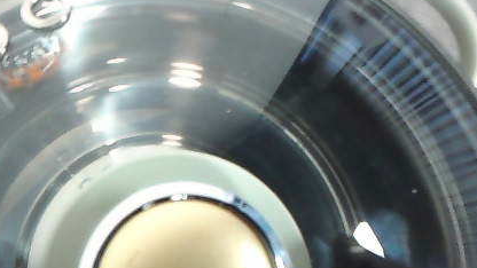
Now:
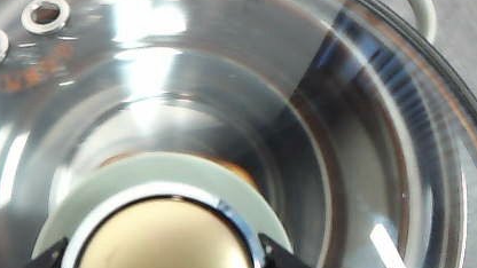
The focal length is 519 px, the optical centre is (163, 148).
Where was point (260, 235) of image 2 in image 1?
moved
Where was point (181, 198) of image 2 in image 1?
moved
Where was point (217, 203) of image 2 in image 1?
moved
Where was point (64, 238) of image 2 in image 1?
moved
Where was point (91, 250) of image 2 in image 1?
moved
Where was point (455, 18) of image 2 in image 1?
out of view
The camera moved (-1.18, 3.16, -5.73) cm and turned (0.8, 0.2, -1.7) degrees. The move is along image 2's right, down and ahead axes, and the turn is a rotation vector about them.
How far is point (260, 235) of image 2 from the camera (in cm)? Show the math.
In image 1: it moved, so can't triangulate
Estimated depth ≈ 12.2 cm
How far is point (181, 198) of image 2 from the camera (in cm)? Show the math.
In image 1: it moved, so can't triangulate
Estimated depth ≈ 11.0 cm
